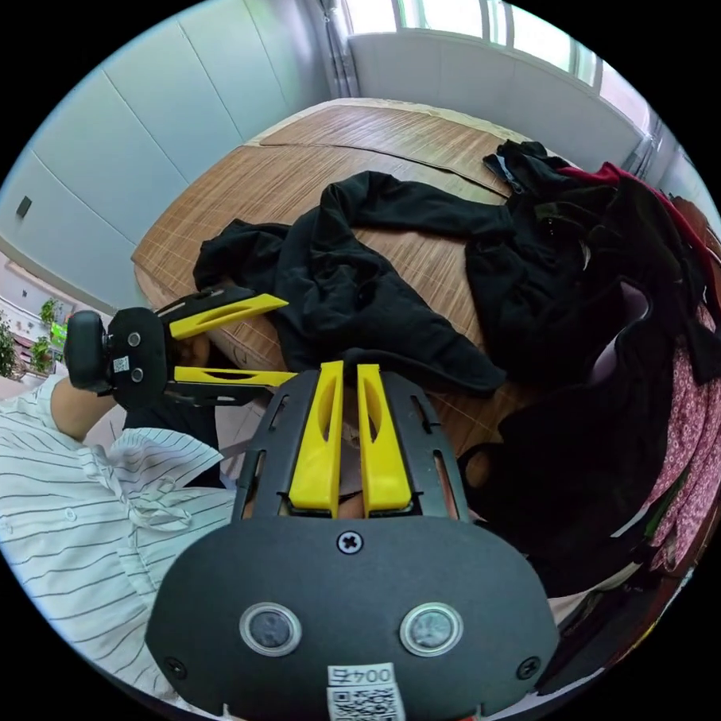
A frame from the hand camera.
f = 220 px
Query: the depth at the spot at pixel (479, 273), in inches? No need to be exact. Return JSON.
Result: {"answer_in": 15}
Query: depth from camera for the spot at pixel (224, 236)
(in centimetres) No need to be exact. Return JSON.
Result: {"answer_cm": 42}
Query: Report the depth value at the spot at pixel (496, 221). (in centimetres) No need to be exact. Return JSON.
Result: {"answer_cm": 40}
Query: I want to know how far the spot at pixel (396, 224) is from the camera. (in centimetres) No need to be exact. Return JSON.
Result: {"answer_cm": 44}
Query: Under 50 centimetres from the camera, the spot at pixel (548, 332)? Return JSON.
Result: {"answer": true}
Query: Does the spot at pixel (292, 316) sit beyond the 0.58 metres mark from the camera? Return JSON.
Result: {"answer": false}
